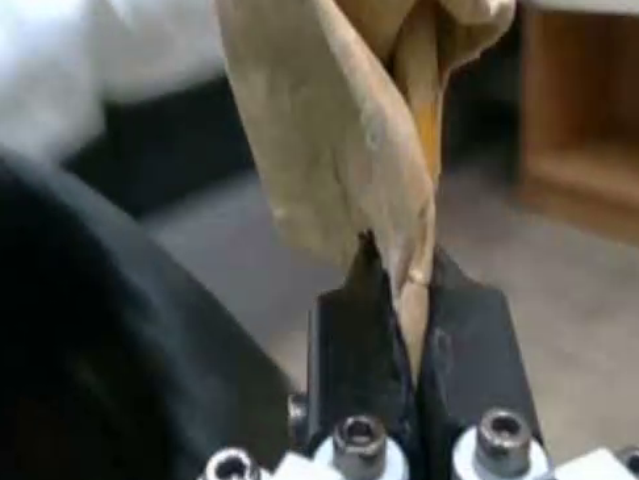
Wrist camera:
How far off is point (604, 259) from whoever took this picture?
1. 437 mm
2. 292 mm
3. 978 mm
4. 653 mm
3. 978 mm
Distance between point (32, 12) and point (183, 236) please
1. 268 mm
2. 487 mm
3. 1608 mm
4. 885 mm
1. 268 mm
At what distance from the camera does point (253, 224) appear?
1. 1539 mm
2. 5065 mm
3. 849 mm
4. 2792 mm
3. 849 mm
what is distance of point (183, 236) to the camera
1. 355 mm
2. 3519 mm
3. 1639 mm
4. 763 mm
4. 763 mm
Is the separation between point (617, 59) and the camera under 500 mm?
1. Yes
2. No
2. No
